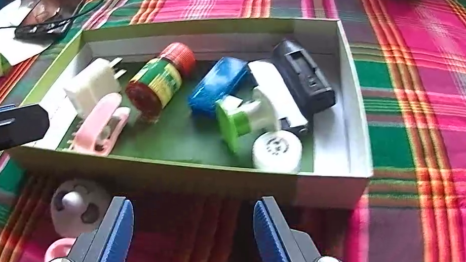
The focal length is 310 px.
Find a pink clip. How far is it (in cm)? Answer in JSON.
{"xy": [98, 133], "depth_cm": 19.9}
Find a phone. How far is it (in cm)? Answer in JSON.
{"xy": [47, 21], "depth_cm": 37.6}
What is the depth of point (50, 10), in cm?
39.7
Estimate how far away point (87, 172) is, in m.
0.187
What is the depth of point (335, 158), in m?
0.178
